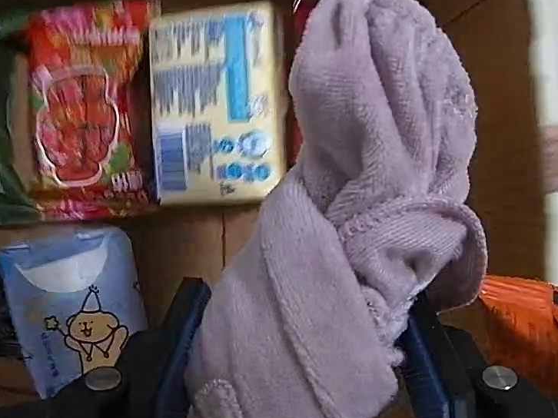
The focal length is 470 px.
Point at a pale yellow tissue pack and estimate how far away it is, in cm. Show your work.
Position in the image: (218, 62)
Edges: (215, 8), (222, 202)
Size in pixels = sqrt((222 - 215)^2 + (202 - 8)^2) = 194 px
Actual size: about 9.5 cm
Distance = focal length * actual size / size in pixels = 470 * 9.5 / 194 = 23.0 cm
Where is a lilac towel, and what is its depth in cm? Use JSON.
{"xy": [295, 353], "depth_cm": 7.8}
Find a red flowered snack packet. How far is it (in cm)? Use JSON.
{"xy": [86, 51], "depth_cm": 22.7}
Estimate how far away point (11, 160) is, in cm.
21.1
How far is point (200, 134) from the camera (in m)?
0.22
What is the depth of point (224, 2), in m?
0.27
